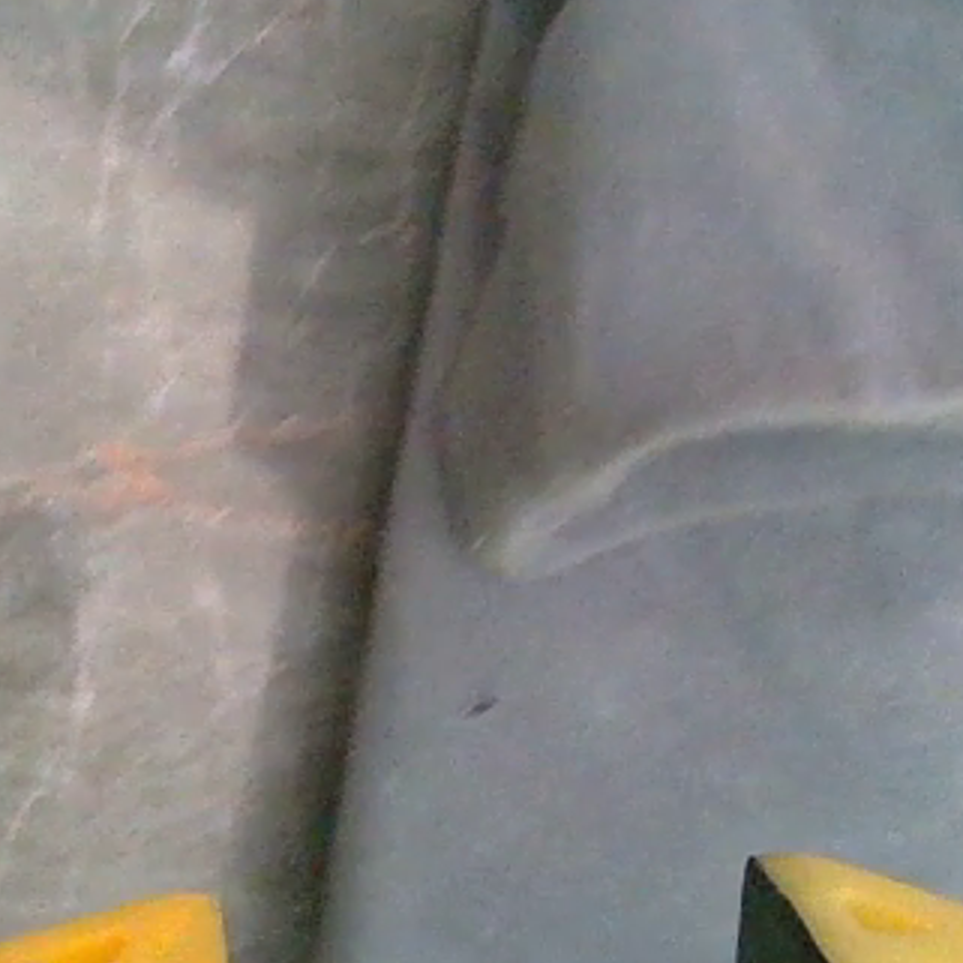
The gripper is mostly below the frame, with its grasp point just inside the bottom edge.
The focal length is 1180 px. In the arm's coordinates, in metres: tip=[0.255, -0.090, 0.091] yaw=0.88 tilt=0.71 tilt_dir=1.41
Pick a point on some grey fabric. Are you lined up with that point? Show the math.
Grey fabric: pixel (943, 178)
Where the gripper would land if lowered vertically: (122, 686)
Gap right in the image ≈ 0.104 m
Gap up in the image ≈ 0.068 m
Image right, in the arm's axes = (cos(yaw), sin(yaw)) = (cos(0.88), sin(0.88)) = (0.637, 0.771)
Image up, in the arm's axes = (-sin(yaw), cos(yaw)) = (-0.771, 0.637)
Move = gap right × image right + gap up × image up = 0.104 × (0.637, 0.771) + 0.068 × (-0.771, 0.637) = (0.014, 0.123) m
Goal = tip + move = (0.255, -0.090) + (0.014, 0.123) = (0.269, 0.033) m
Distance to move = √(0.014² + 0.123²) = 0.124 m
Lined up (within 0.02 m)? 0.124 ≥ 0.02, so no
